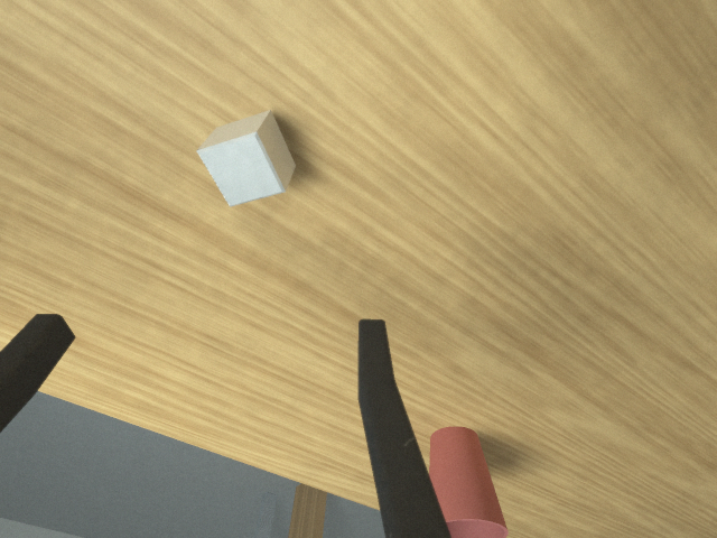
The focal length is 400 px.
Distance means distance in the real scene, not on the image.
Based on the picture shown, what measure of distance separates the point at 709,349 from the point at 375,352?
32.0cm

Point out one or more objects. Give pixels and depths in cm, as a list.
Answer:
- cup (464, 484): 34.9 cm
- cube (248, 159): 19.1 cm

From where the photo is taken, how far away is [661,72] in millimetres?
187

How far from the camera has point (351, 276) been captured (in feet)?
0.91

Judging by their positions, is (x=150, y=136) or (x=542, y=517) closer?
(x=150, y=136)

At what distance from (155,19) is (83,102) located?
0.207 ft

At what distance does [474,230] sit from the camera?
0.815 ft

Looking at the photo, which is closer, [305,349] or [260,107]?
[260,107]

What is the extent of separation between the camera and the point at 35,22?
0.19m

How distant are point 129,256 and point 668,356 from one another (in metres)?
0.41

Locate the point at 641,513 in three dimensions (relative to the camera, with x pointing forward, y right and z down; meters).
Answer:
(0.511, 0.360, 0.312)

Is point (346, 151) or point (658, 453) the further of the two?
point (658, 453)

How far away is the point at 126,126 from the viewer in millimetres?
217

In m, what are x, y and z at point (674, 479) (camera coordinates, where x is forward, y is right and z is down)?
(0.446, 0.352, 0.233)

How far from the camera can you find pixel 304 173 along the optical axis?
0.752 ft

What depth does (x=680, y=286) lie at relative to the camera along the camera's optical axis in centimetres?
26.9

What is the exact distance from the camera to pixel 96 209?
0.828 ft

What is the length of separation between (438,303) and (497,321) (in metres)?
0.05
